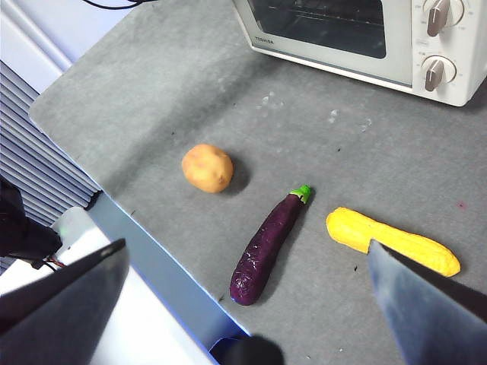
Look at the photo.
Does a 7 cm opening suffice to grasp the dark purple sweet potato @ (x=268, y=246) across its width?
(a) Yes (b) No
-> a
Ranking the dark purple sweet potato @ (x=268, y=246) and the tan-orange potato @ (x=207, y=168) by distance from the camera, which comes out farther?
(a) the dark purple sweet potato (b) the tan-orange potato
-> b
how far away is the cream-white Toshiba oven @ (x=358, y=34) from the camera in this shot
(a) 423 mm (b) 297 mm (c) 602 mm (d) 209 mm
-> a
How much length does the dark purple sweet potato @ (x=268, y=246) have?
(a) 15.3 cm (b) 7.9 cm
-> a
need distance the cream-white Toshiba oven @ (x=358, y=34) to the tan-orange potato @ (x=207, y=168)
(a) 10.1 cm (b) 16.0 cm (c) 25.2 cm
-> c
